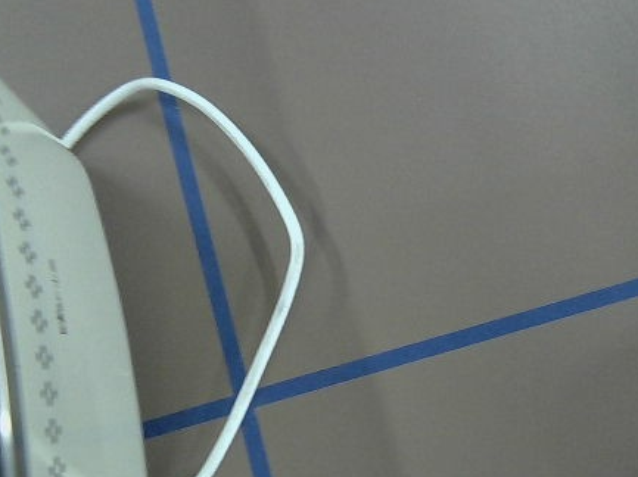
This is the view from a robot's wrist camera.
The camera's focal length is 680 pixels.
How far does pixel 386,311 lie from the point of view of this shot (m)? 0.396
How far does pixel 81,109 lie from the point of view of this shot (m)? 0.421
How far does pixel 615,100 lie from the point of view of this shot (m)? 0.426
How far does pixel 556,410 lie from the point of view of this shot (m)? 0.385
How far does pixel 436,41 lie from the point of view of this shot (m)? 0.434
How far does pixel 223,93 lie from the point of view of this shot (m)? 0.425
